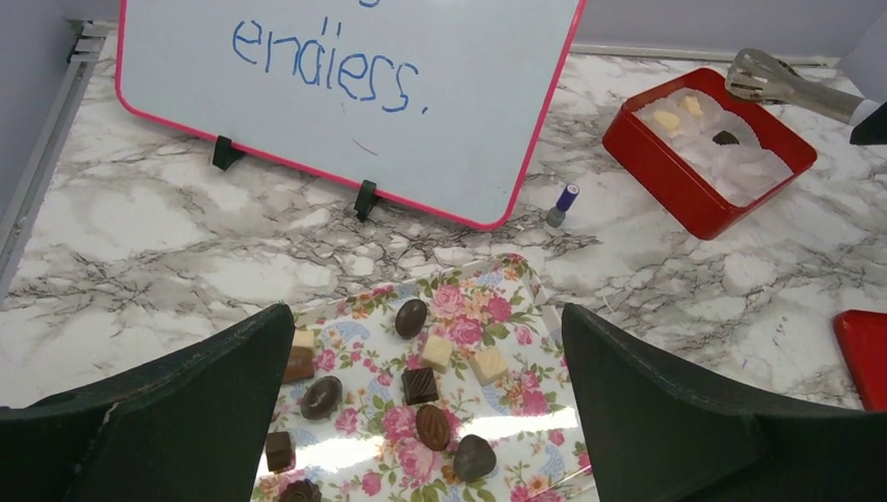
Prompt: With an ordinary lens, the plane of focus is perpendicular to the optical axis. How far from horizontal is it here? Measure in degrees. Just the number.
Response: 32

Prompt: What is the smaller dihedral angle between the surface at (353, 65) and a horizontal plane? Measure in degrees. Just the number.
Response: 49

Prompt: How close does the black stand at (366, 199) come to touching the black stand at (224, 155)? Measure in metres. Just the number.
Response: 0.135

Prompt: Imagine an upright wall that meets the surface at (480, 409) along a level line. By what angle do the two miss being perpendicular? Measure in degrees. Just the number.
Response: 1

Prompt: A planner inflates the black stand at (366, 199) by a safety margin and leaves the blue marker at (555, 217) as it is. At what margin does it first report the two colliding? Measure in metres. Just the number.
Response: 0.180

